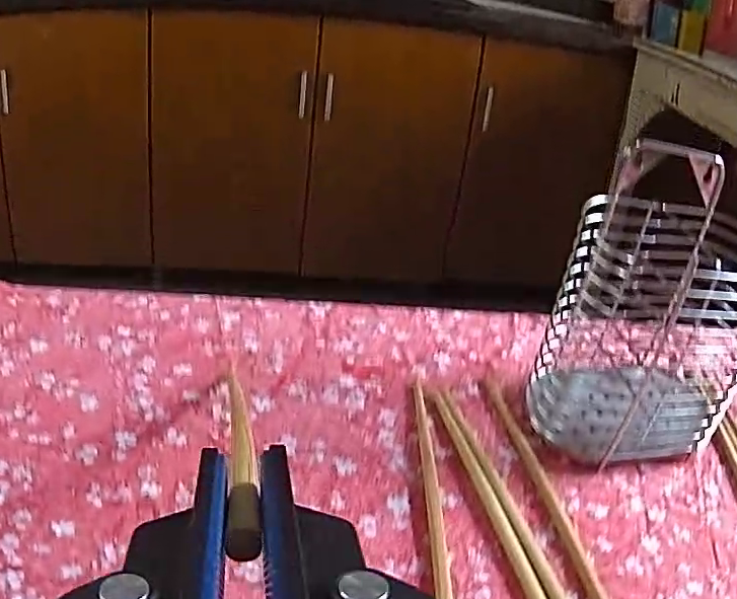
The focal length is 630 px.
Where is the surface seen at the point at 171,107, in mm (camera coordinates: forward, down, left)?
(1310, -435, 429)

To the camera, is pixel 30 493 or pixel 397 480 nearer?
pixel 30 493

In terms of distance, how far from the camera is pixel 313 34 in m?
1.28

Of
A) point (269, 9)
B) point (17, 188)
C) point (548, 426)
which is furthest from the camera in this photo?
point (17, 188)

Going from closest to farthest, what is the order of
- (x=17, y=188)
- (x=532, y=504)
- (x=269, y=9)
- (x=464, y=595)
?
(x=464, y=595), (x=532, y=504), (x=269, y=9), (x=17, y=188)

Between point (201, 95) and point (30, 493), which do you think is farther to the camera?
point (201, 95)

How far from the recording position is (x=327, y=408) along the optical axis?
34.8cm

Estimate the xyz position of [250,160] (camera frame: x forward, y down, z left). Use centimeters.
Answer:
(140.9, -32.3, 26.6)

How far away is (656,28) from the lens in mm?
1743

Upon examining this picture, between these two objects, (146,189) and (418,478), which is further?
(146,189)

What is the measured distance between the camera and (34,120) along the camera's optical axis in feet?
4.14

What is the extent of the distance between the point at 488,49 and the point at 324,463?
1264mm

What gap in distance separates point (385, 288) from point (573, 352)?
1.25 metres

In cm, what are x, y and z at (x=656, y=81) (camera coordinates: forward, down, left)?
(127.0, -48.8, -68.0)

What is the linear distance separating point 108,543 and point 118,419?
0.08 meters

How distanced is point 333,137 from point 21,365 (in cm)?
116.7

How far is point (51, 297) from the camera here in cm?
39.0

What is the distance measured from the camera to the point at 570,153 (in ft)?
4.96

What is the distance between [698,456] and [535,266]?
4.466ft

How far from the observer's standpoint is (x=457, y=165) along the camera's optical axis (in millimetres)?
1492

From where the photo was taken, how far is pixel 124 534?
0.25 m

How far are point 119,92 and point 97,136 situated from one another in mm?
119

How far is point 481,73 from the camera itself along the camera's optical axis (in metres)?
1.38
